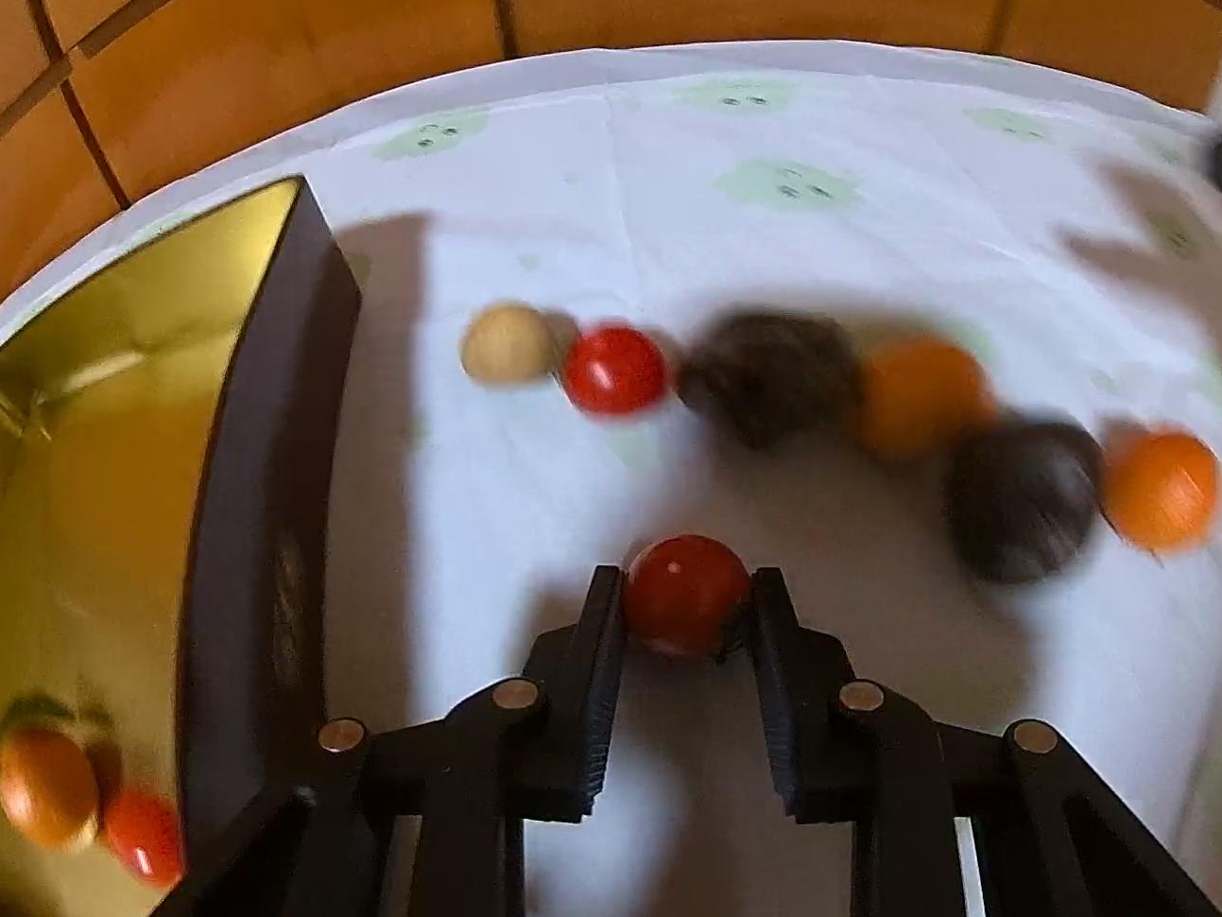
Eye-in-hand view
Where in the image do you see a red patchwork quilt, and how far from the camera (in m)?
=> not in view
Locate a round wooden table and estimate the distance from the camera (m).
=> not in this picture
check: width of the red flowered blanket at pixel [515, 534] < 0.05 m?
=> not in this picture
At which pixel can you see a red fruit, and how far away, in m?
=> [687, 609], 0.105 m
